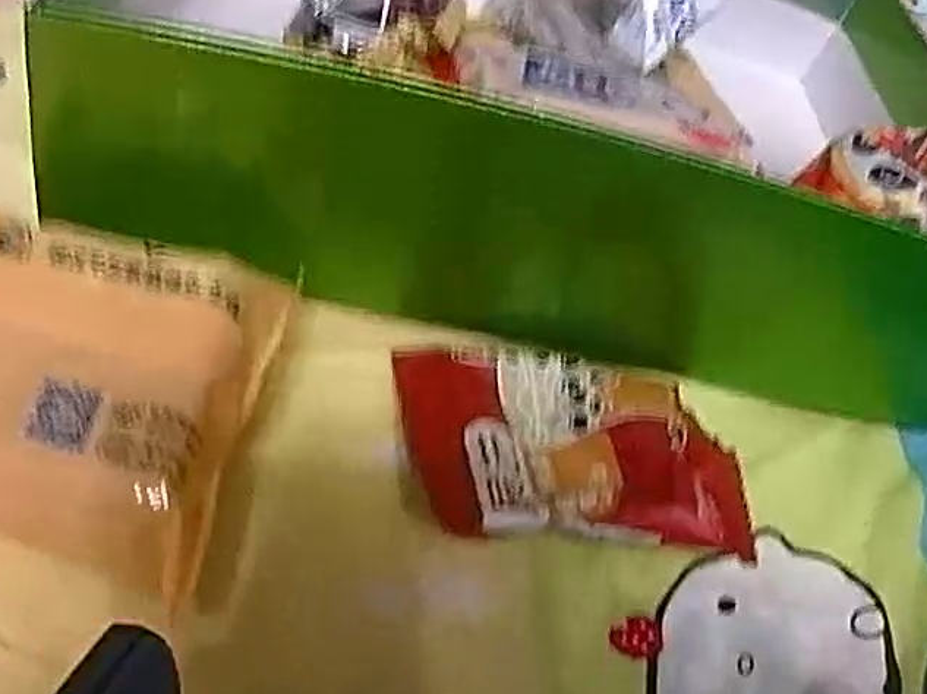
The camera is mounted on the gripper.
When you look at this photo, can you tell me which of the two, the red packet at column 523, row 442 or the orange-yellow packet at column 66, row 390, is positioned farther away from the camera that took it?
The red packet is the more distant one.
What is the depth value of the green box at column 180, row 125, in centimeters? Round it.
Depth: 17 centimeters.
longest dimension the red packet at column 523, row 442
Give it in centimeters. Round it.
Probably 8 centimeters.
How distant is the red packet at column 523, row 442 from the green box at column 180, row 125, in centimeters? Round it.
About 10 centimeters apart.
